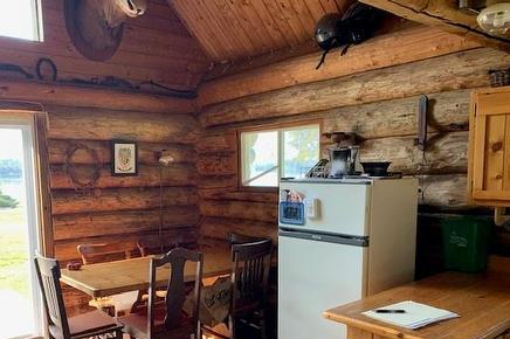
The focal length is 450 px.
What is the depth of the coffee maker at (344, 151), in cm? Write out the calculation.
Endpoints: (344, 132), (341, 177)
Real size ~ 28.7 cm
Size in the image = sqrt((344 - 341)**2 + (177 - 132)**2) = 45 px
Depth = focal length * real size / size in the image = 450 * 28.7 / 45 = 287.0 cm
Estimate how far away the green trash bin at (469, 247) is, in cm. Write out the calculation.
Endpoints: (466, 215), (466, 272)
Real size ~ 34.8 cm
Size in the image = 272 - 215 = 57 px
Depth = focal length * real size / size in the image = 450 * 34.8 / 57 = 274.7 cm
